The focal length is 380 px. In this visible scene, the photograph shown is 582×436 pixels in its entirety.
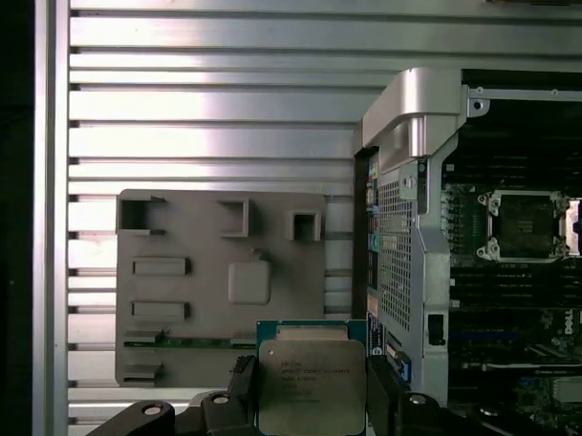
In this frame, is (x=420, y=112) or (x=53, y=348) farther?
(x=53, y=348)

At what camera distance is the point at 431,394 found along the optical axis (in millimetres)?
238

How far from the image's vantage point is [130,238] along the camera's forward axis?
0.395m

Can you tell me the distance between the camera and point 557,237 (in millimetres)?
394

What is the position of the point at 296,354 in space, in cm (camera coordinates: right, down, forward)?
(0.2, 5.4, 15.0)

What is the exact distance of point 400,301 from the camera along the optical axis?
28.6 centimetres

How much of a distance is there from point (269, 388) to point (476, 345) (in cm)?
28.4

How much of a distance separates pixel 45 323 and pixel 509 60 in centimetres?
57.9

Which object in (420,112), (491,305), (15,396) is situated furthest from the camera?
(15,396)

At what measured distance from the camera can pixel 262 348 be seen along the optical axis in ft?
0.492

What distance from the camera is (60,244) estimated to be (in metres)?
0.397

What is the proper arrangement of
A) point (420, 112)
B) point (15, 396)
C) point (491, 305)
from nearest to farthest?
point (420, 112) < point (491, 305) < point (15, 396)

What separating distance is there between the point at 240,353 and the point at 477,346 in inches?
9.17

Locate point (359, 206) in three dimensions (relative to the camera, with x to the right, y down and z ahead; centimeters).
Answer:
(7.0, -1.2, 39.0)

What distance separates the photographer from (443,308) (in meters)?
0.240

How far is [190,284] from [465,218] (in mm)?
293

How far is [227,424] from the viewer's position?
0.095 meters

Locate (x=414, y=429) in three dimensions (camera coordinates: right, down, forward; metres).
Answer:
(0.032, 0.055, 0.097)

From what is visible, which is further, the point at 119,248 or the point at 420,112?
the point at 119,248

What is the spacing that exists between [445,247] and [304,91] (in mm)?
243

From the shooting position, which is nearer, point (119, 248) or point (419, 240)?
point (419, 240)

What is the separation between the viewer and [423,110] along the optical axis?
241 millimetres

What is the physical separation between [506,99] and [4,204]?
1.422m
